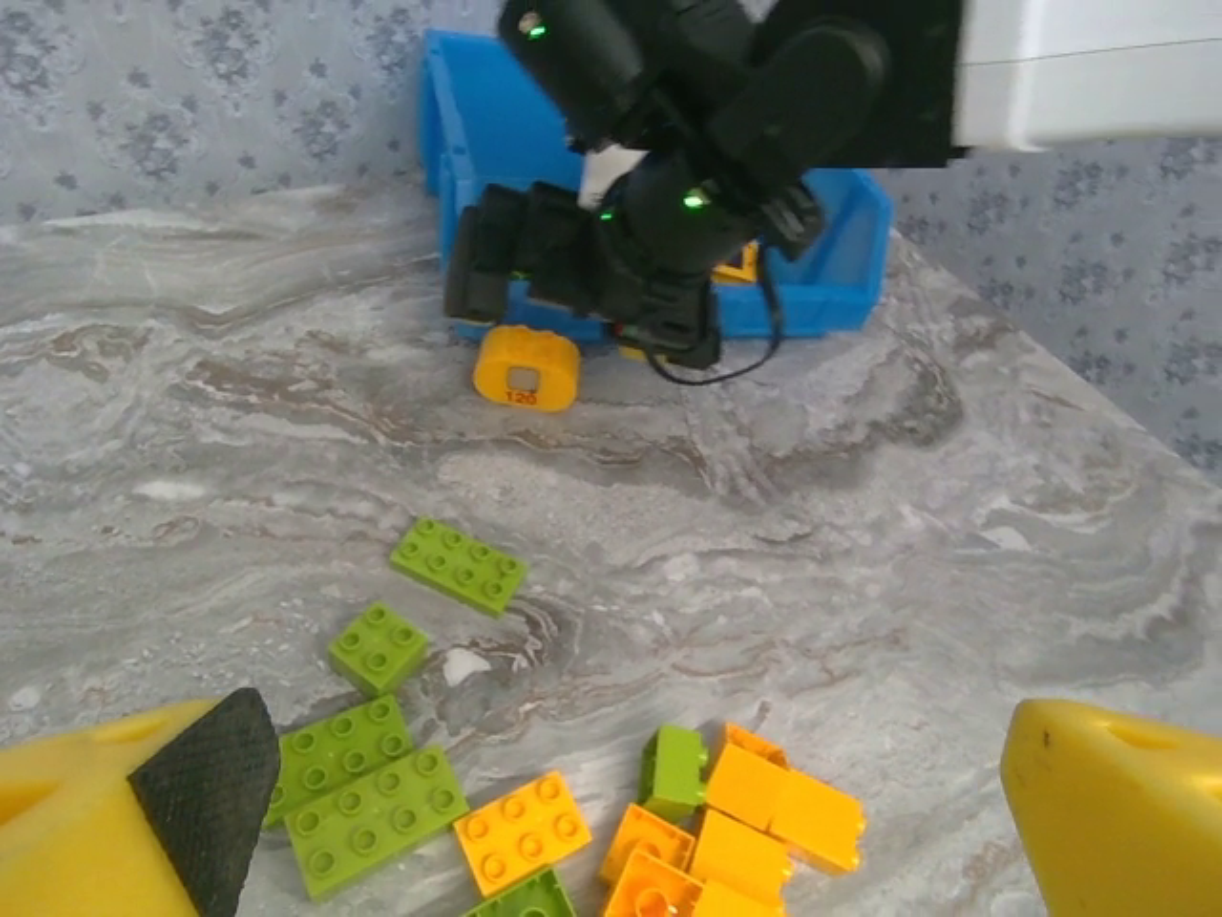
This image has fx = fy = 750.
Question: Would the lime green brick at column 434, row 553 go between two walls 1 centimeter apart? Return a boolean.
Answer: False

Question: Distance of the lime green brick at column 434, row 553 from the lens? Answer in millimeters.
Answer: Roughly 385 millimeters

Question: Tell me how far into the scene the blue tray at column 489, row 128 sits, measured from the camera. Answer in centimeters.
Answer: Roughly 58.1 centimeters

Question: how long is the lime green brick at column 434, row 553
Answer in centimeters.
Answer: Roughly 6.3 centimeters

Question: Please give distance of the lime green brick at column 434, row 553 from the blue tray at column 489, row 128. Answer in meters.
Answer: Roughly 0.363 meters

